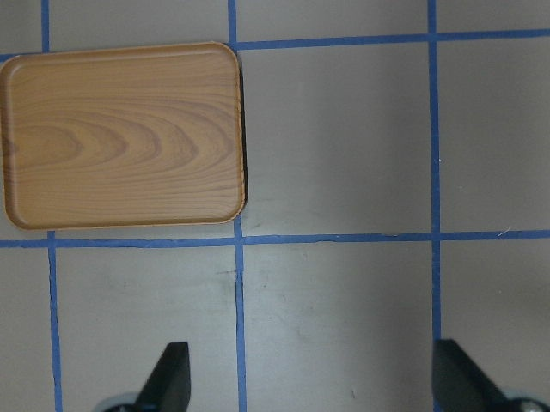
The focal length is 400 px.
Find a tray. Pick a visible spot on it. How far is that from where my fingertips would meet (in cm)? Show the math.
Where the fingertips would meet: at (308, 349), depth ≈ 16.0 cm
Tray: at (121, 136), depth ≈ 49.8 cm
Ahead = object depth - fingertip depth = 49.8 - 16.0 = 33.8 cm
Right of the fingertips ≈ -20.9 cm
Down from the fingertips ≈ -14.4 cm
Distance = √(ahead² + right² + down²) = √(33.8² + (-20.9)² + (-14.4)²) = 42.3 cm
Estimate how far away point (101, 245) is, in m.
0.505
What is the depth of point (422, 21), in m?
0.476
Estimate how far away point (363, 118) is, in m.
0.484
